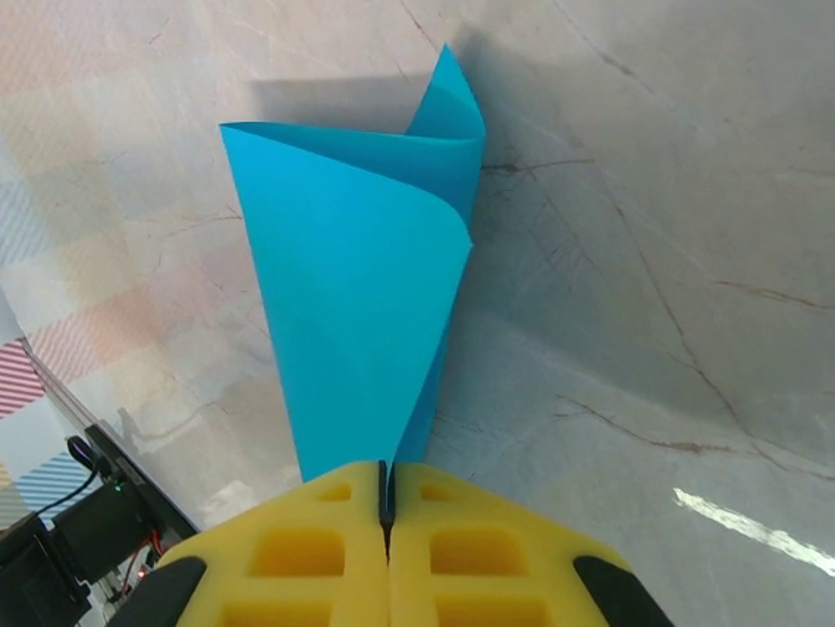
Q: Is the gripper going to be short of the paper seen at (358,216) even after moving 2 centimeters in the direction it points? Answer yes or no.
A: Yes.
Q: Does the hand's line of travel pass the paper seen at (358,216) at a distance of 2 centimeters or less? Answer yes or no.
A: No.
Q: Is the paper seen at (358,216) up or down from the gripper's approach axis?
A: Up.
